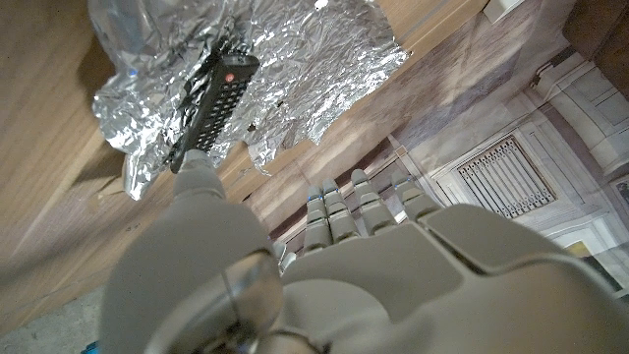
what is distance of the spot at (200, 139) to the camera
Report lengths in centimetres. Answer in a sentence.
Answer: The spot at (200, 139) appears at a camera distance of 24.7 centimetres.
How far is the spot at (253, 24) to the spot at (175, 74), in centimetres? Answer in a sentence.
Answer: The spot at (253, 24) and the spot at (175, 74) sit about 7.0 centimetres from each other.
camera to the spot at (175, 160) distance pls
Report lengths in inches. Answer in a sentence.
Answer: The estimated depth of the spot at (175, 160) from the camera is 10.4 inches.
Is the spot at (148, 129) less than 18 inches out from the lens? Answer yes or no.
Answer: Yes.
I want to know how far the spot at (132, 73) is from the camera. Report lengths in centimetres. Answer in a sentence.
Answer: The distance between the lens and the spot at (132, 73) is 13.2 centimetres.
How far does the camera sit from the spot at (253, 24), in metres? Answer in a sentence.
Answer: In camera coordinates, the spot at (253, 24) has a depth of 0.175 metres.
